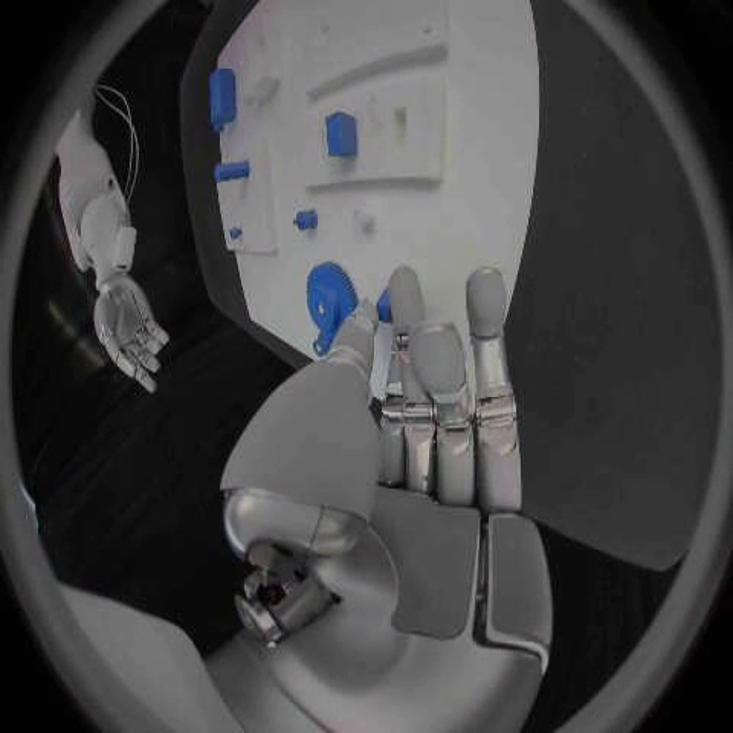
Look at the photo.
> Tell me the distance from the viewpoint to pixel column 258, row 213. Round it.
18 cm
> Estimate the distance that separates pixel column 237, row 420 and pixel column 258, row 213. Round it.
66 cm
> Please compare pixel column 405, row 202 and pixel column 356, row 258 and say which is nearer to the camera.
pixel column 405, row 202
